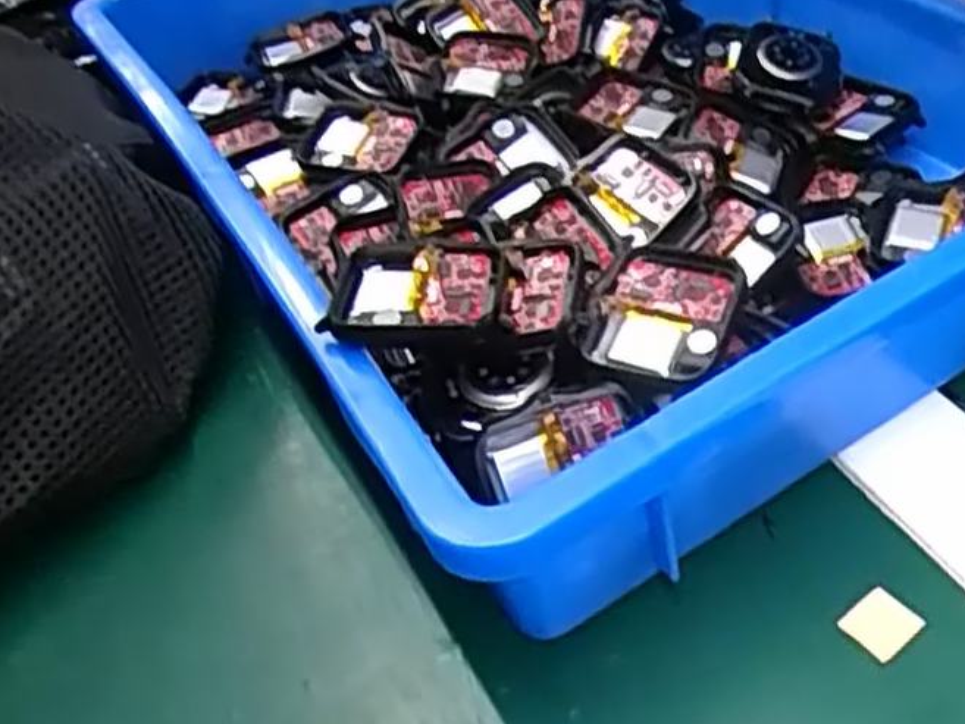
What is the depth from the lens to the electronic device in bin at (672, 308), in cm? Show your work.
Edges: (592, 301), (729, 327)
Physical size across the line of sight: about 3.7 cm
Size in the image = sqrt((729 - 592)^2 + (327 - 301)^2) = 139 px
Focal length: about 1130 px
Distance = focal length * physical size / size in the image = 1130 * 3.7 / 139 = 30.1 cm
